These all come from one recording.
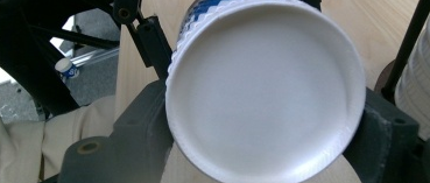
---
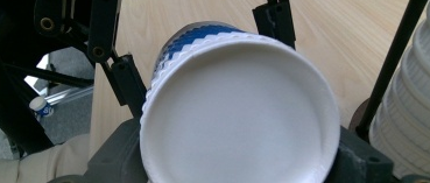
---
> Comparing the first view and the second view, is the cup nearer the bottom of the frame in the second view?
yes
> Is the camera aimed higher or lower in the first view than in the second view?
lower
